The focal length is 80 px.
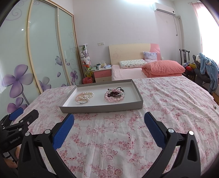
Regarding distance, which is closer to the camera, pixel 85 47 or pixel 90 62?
pixel 85 47

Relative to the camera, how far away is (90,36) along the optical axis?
6.419 ft

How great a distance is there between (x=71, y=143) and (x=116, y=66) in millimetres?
2056

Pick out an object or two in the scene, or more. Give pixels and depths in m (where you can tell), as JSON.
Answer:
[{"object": "silver bangle", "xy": [84, 97]}, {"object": "shallow grey tray", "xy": [101, 108], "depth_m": 0.283}, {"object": "pink floral cloth", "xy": [171, 104], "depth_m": 0.259}, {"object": "bed", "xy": [130, 73], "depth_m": 1.521}, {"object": "nightstand", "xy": [102, 74], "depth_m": 2.080}]

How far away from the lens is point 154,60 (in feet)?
6.297

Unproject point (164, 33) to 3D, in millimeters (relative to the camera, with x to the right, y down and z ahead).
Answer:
(1710, -1720, 1745)

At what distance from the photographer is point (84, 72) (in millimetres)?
2203

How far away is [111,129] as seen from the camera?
0.225 m

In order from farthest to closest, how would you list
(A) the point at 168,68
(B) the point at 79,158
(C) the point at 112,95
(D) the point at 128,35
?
1. (D) the point at 128,35
2. (A) the point at 168,68
3. (C) the point at 112,95
4. (B) the point at 79,158

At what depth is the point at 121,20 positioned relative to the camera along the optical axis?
5.664 ft

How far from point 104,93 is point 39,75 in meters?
1.044

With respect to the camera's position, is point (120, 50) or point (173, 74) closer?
point (173, 74)

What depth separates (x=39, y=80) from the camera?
33.19 inches

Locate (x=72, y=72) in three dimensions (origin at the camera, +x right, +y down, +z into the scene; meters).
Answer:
(-0.855, -0.385, 1.831)

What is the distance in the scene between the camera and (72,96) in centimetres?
41.2

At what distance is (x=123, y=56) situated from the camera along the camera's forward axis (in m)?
2.125

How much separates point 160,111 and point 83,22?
2628 millimetres

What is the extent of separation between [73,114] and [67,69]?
157.6 centimetres
